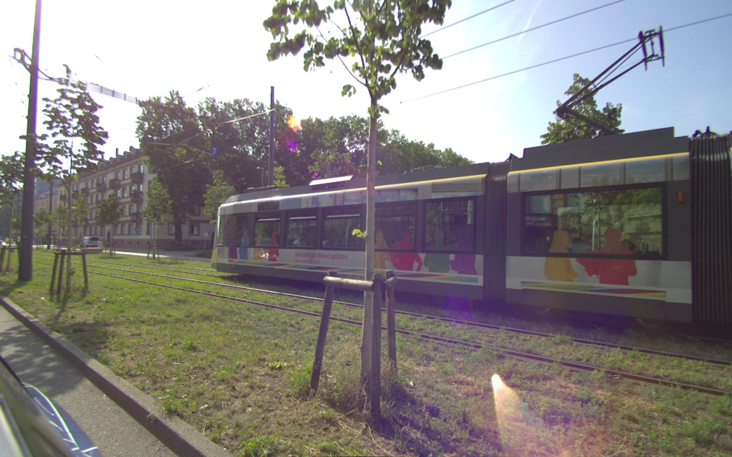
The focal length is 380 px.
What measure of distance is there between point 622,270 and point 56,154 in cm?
1280

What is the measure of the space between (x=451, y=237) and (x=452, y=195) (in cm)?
94

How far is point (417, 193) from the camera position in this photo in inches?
369

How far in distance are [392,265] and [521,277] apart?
3.19 m

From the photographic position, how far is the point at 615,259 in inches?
262

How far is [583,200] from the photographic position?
703cm

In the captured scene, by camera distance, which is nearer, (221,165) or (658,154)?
(658,154)

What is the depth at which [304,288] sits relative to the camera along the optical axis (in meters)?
12.7

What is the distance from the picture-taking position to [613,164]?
6.80 meters

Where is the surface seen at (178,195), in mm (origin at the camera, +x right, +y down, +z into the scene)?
(-24710, -4259, 51657)

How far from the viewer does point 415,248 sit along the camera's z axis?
30.6ft

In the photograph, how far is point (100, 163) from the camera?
1023 cm

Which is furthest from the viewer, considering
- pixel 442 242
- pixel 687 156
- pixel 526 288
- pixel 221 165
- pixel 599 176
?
pixel 221 165

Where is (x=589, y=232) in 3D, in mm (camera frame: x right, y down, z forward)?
(4192, 88, 6962)

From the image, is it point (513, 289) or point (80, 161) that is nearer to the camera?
point (513, 289)

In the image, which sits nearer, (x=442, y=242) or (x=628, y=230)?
(x=628, y=230)

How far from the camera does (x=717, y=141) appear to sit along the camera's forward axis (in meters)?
6.04

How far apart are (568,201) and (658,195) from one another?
251cm

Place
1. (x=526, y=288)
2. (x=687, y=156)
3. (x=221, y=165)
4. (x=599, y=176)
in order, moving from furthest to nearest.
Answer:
(x=221, y=165) → (x=526, y=288) → (x=599, y=176) → (x=687, y=156)

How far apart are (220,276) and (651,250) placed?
51.2 ft

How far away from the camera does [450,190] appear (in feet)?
29.1

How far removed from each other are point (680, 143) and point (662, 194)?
2066mm

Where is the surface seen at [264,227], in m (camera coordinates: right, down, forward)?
(-4.17, 0.02, 16.47)
